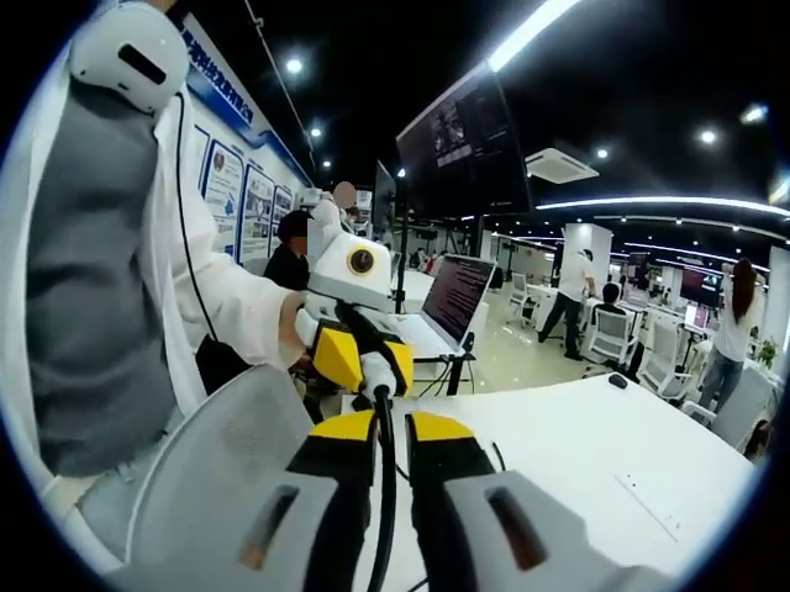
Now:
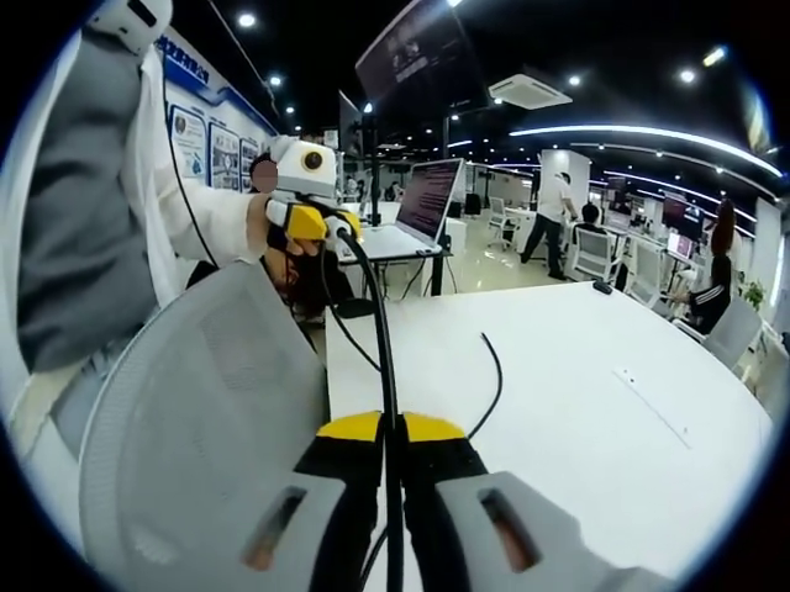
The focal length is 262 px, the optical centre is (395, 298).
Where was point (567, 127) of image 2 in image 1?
[591, 201]
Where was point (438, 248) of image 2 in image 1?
[462, 352]
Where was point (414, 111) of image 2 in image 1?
[451, 200]
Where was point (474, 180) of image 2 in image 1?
[498, 252]
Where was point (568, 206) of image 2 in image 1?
[589, 284]
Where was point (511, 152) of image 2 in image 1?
[536, 225]
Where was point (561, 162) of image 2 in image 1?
[584, 237]
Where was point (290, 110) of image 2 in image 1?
[327, 164]
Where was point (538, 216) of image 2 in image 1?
[559, 295]
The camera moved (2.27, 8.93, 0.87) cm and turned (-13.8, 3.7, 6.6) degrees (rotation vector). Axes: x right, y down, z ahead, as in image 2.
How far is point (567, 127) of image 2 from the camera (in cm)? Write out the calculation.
Same point in image 1: (591, 201)
Lens distortion: too large to triangulate
Estimated depth ≈ 310.6 cm
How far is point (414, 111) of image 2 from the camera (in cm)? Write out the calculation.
Same point in image 1: (451, 200)
Lens distortion: too large to triangulate
Estimated depth ≈ 61.2 cm
